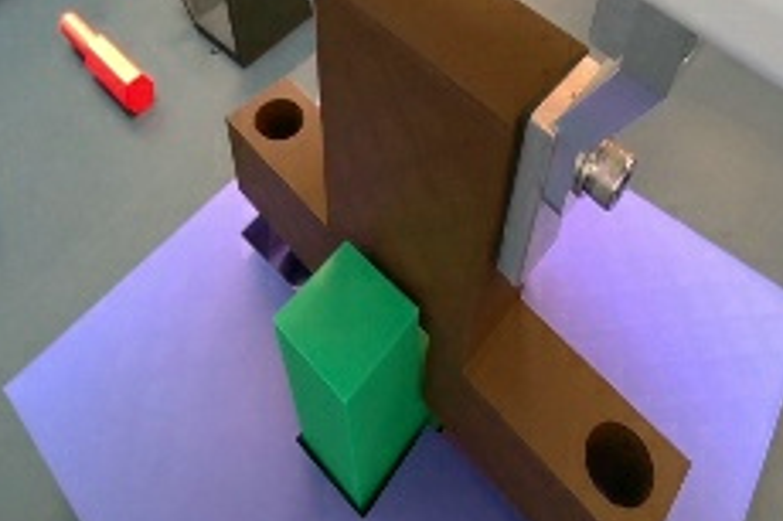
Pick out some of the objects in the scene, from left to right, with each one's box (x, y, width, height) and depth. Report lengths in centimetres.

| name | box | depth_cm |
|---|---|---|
| red plastic peg | [58, 14, 95, 102] | 35.4 |
| green block | [276, 245, 150, 266] | 14.7 |

